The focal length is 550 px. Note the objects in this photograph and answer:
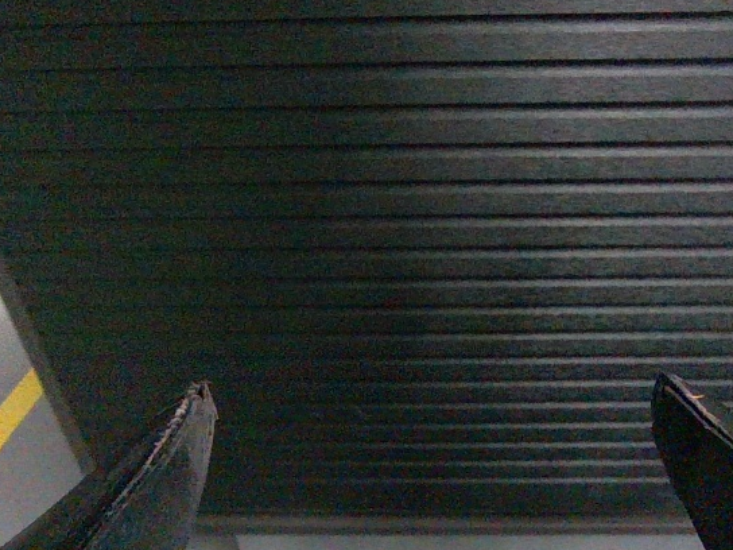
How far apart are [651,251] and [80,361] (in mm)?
402

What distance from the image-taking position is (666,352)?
379 millimetres

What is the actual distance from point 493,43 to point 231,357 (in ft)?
0.885

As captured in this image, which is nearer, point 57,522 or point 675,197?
point 57,522

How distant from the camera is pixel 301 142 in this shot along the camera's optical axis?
12.26 inches

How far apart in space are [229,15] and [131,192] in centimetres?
12.2

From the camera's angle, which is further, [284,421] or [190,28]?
[284,421]

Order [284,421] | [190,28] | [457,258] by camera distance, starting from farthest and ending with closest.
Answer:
[284,421] → [457,258] → [190,28]

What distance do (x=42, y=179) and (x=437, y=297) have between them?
25.5 centimetres

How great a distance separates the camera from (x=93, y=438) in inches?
17.38

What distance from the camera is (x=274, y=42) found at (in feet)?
0.932

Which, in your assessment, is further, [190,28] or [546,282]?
[546,282]

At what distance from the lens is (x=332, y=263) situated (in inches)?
13.92

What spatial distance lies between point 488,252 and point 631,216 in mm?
89

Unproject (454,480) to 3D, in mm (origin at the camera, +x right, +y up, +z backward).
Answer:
(74, -173, -452)

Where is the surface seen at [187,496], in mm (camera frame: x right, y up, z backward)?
(-29, -36, -89)

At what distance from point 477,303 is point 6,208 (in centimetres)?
30.5

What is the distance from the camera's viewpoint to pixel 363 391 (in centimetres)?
40.9

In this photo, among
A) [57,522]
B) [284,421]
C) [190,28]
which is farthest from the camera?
[284,421]

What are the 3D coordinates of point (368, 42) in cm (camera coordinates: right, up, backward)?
(0.1, 12.1, -28.2)

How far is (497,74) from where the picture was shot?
289 mm

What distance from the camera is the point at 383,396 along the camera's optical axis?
0.410 meters

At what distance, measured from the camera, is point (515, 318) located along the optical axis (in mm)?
370
